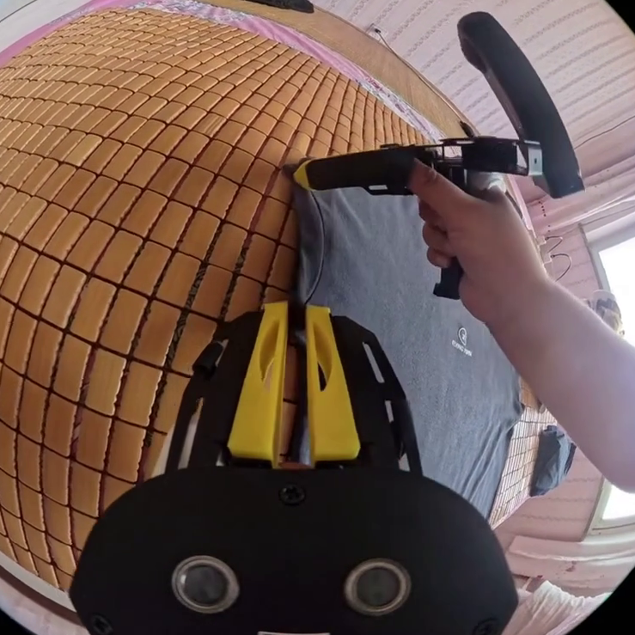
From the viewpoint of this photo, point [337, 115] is 0.297 m away.
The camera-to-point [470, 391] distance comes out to 0.326 m.
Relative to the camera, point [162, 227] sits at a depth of 0.153 m.
